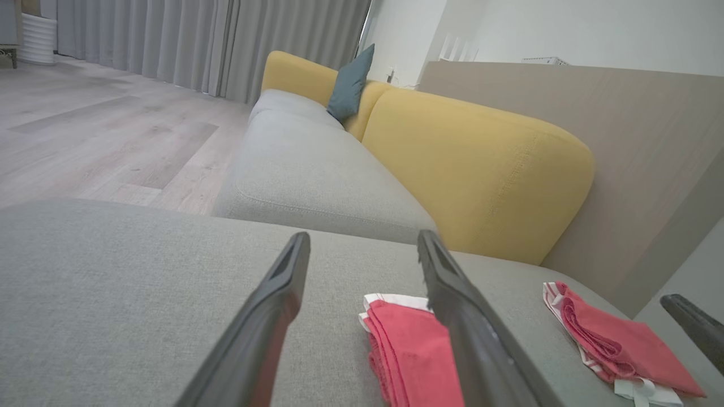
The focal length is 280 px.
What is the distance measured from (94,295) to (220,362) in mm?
265

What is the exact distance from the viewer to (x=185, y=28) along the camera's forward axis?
2.825 metres

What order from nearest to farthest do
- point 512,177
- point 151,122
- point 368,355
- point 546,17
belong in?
1. point 368,355
2. point 512,177
3. point 546,17
4. point 151,122

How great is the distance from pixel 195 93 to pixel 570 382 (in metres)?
3.683

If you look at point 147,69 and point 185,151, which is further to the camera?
point 147,69

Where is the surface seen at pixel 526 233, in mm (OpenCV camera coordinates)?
(440, 46, 731)

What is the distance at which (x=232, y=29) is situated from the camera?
2962mm

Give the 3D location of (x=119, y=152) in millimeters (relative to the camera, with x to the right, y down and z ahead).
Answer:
(-1123, -293, 1241)

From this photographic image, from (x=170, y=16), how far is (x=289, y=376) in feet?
12.679

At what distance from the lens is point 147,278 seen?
261mm

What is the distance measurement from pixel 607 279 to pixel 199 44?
3.848 meters

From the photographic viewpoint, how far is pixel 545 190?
0.676 metres

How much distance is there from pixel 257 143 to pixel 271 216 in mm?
375

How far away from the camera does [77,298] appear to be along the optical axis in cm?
22.0

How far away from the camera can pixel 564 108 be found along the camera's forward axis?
2.862 ft

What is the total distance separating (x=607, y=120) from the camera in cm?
74.6

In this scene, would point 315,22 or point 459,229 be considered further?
point 315,22

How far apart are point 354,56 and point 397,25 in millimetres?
1184

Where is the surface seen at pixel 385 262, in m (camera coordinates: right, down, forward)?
(0.036, 0.070, 0.422)

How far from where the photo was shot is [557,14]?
1232 mm

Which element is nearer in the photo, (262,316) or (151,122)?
(262,316)

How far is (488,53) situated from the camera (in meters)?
1.627

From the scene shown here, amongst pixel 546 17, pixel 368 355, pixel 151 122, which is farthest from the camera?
pixel 151 122
